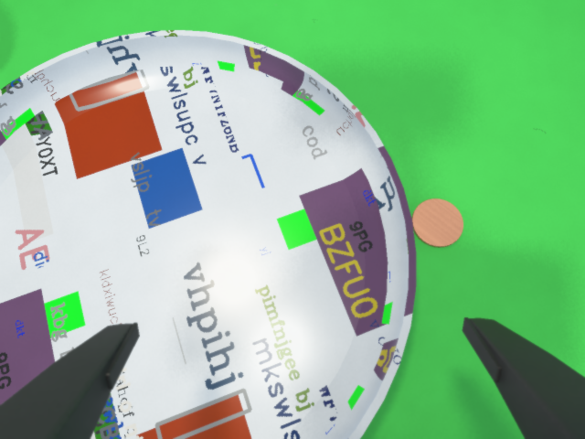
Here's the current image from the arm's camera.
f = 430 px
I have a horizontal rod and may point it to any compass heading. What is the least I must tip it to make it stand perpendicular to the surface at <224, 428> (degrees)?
90
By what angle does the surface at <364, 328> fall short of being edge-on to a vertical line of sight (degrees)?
58
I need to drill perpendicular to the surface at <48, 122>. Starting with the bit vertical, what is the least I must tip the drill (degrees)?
34
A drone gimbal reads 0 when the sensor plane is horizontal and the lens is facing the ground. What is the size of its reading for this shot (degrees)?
18
